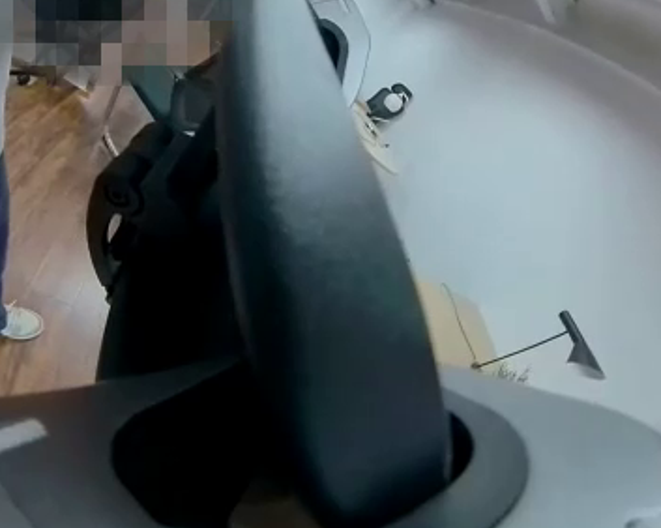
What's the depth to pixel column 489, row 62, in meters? It's roughly 2.144 m from the lens.
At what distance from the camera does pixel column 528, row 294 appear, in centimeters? The depth is 152.1 cm.
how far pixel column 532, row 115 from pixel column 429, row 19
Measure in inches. Best guess: 108.0 in.
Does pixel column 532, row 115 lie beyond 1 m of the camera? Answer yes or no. Yes
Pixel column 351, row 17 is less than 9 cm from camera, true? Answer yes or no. No
